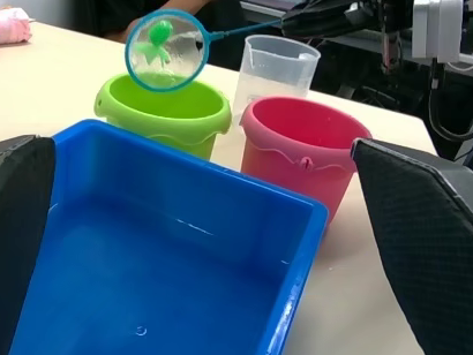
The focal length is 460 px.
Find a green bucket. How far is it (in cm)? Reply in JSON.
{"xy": [142, 115], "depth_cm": 35.7}
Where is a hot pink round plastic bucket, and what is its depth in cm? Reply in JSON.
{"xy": [306, 166], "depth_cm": 34.7}
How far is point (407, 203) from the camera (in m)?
0.079
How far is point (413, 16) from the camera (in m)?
0.306
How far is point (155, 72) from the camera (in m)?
0.411
